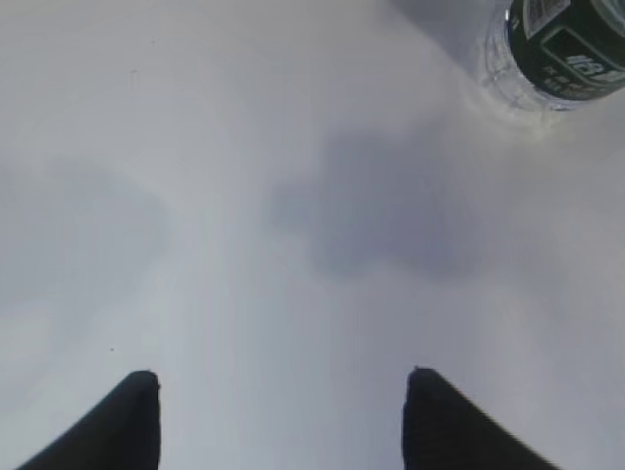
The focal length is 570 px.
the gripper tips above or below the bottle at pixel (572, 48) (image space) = below
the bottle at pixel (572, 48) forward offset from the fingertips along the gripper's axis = 11.8 centimetres
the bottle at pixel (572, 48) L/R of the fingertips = right
